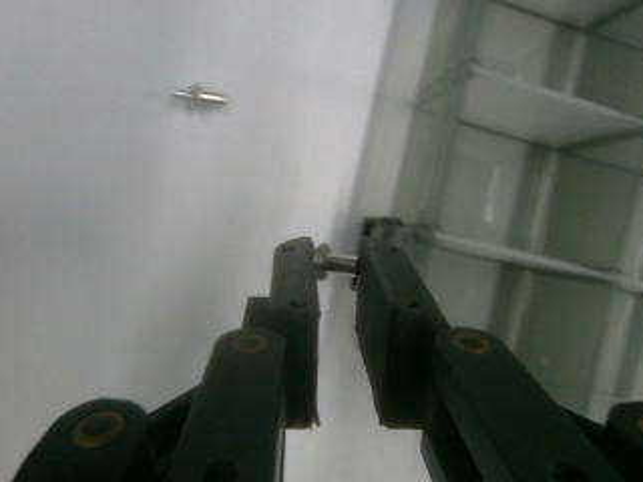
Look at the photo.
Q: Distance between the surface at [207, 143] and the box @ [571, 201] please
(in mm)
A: ~131 millimetres
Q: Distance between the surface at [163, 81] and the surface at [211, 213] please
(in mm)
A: ~47 millimetres
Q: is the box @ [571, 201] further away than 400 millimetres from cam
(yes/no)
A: no
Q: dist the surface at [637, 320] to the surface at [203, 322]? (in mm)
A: ~174 millimetres
